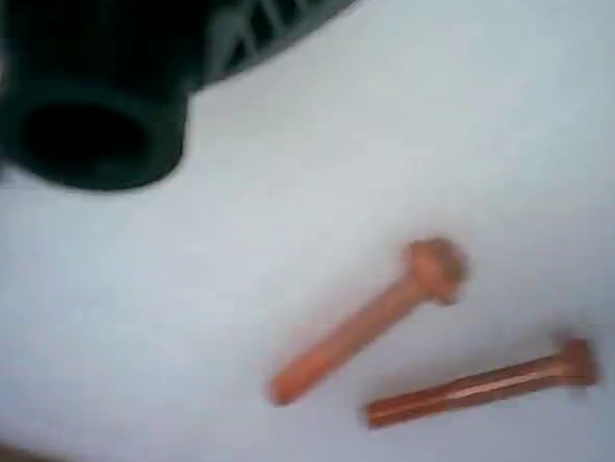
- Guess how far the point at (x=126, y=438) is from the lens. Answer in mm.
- 208 mm
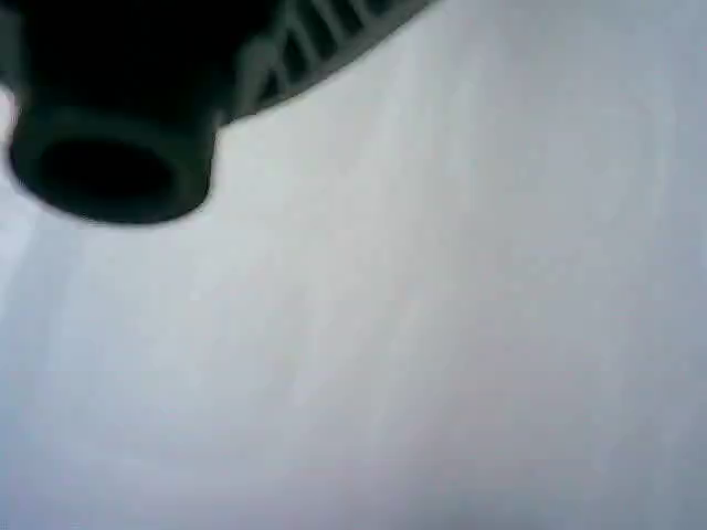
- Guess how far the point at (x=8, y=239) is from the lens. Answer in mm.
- 249 mm
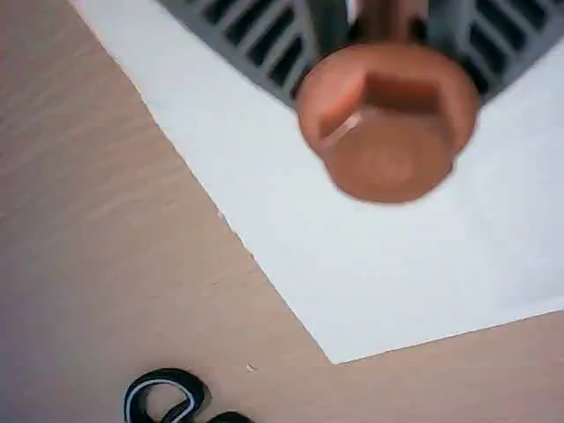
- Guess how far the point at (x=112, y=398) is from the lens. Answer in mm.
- 248 mm
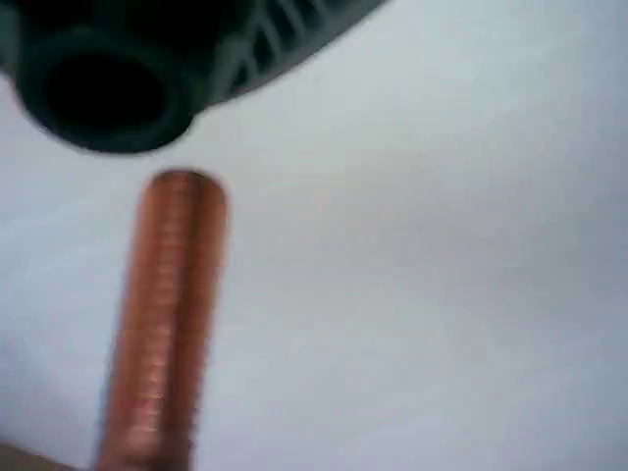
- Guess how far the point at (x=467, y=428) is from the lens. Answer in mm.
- 213 mm
